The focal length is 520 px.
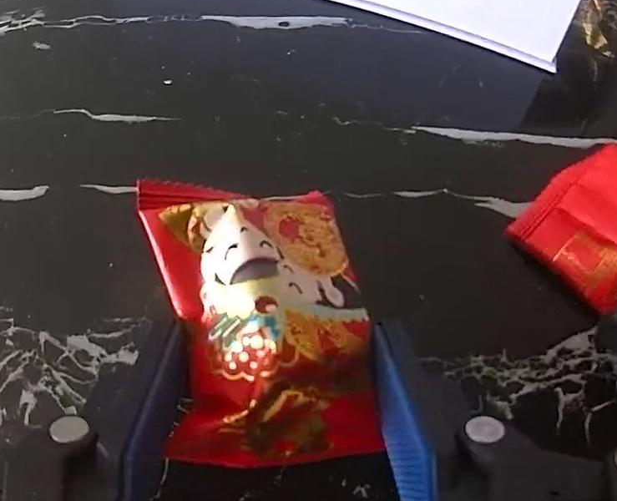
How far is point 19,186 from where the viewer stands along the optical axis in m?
0.149

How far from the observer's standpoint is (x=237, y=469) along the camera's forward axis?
0.116 m

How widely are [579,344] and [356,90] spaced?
11.3cm

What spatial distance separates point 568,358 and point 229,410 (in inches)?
3.80

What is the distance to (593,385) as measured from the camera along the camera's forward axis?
12.9cm

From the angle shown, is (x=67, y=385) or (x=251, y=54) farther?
(x=251, y=54)

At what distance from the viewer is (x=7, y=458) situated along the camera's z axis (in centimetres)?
7.1

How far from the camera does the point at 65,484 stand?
0.066 m

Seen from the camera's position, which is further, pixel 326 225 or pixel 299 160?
pixel 299 160

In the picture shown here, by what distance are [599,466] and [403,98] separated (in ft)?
0.450

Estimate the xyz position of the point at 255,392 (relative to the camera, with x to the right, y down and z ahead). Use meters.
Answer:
(-0.010, 0.028, 0.098)

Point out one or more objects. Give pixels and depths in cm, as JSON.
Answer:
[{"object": "black marble table", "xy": [209, 95], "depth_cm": 17.0}]

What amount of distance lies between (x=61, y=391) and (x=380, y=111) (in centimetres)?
13.4

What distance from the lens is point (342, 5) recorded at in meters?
0.198

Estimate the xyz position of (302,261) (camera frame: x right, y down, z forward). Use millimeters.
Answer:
(-1, 3, 118)

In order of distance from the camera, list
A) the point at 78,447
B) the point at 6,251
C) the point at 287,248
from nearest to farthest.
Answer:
the point at 78,447, the point at 287,248, the point at 6,251

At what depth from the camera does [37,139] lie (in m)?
0.158

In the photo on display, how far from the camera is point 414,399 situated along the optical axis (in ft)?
0.300
